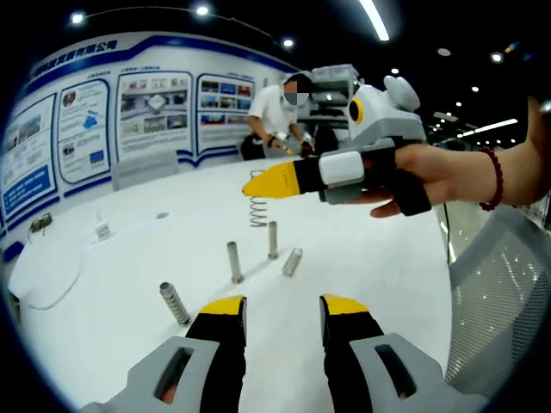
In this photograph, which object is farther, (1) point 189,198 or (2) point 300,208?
(1) point 189,198

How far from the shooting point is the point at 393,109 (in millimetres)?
120

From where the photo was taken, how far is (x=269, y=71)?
97.21 inches

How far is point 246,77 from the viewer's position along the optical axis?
2196 mm

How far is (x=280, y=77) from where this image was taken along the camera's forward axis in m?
2.69

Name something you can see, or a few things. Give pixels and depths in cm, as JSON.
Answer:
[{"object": "loose spring", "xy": [293, 261], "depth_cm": 24.9}, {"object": "person standing", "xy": [280, 116], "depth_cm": 140.6}]

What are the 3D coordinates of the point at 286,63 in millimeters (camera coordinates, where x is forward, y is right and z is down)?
(2638, 128, -2819)

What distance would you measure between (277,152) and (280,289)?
1453mm

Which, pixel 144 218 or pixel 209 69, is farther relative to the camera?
pixel 209 69

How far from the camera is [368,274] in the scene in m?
0.23

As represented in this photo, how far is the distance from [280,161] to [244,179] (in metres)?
0.61

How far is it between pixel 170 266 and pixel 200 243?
0.243 feet

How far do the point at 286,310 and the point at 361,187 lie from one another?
0.488ft

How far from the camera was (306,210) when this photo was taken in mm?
445

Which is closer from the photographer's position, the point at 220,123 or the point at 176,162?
the point at 176,162

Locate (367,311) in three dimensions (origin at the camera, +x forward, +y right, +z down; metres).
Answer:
(0.079, 0.047, 0.053)

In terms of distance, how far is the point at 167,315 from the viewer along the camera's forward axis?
0.15m

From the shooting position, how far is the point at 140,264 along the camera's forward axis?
22.7 centimetres
